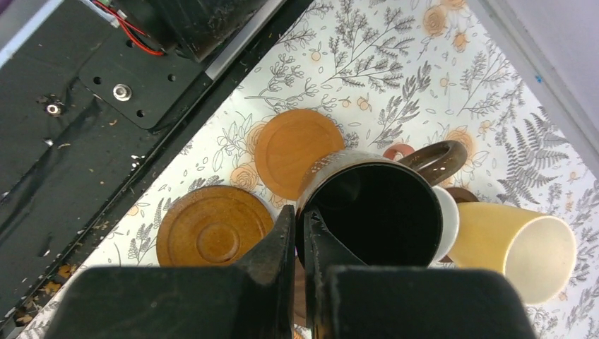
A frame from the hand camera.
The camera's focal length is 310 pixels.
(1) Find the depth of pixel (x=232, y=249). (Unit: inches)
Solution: About 11.6 in from the camera.
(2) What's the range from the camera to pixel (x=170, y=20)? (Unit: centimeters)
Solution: 14.2 cm or so.
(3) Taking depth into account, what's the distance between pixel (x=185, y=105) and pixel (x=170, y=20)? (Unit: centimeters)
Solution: ~13.7 cm
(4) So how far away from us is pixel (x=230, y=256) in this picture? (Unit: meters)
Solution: The depth is 0.294 m.
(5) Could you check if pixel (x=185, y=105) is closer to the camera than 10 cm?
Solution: No.
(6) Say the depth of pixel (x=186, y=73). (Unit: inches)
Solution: Depth: 10.4 in.
